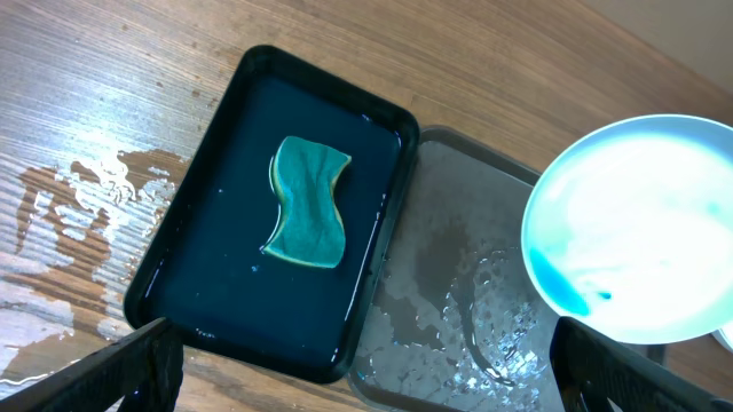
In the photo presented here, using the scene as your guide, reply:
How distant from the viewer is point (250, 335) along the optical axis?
12.85 inches

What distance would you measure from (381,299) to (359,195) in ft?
0.353

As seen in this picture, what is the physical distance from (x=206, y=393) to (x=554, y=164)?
1.117ft

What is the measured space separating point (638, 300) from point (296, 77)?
1.206 feet

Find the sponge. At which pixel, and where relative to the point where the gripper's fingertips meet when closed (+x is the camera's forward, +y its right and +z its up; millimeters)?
(306, 200), offset (242, -54, 39)

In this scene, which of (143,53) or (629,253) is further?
(143,53)

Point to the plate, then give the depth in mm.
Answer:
(641,218), 293 mm

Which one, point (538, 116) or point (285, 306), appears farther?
point (538, 116)

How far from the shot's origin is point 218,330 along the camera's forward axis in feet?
1.047

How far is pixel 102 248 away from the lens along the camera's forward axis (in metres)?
0.308

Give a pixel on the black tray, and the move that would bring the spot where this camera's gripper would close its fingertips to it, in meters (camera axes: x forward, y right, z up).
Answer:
(218,172), offset (0.250, -0.138, 0.066)

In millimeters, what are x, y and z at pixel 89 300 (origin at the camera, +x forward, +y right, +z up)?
(298, -224, -76)

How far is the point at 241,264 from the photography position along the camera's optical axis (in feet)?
1.101

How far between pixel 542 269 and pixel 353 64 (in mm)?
287

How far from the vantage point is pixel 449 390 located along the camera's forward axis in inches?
14.84

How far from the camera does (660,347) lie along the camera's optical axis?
0.475 m

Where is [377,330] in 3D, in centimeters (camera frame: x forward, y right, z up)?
(36.5, 1.0, -12.1)

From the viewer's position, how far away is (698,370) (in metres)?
0.489

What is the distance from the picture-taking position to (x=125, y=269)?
0.310 m

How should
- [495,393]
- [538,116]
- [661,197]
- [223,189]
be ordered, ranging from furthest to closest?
[538,116], [495,393], [223,189], [661,197]
